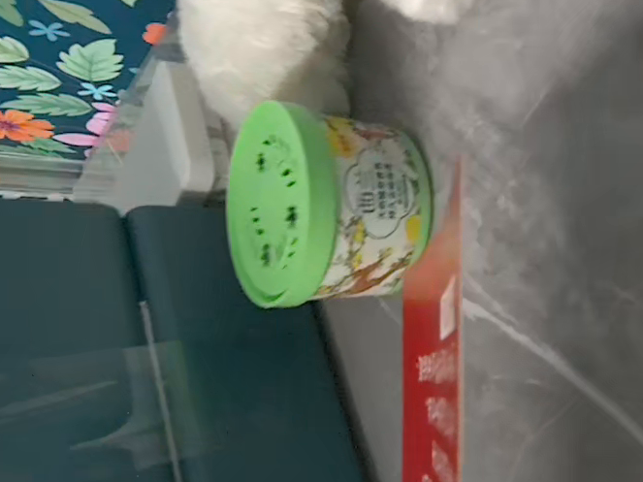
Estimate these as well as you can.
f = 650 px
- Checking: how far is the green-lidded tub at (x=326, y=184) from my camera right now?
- Roughly 8 in from the viewpoint.
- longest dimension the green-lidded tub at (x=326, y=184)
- Probably 3 in.
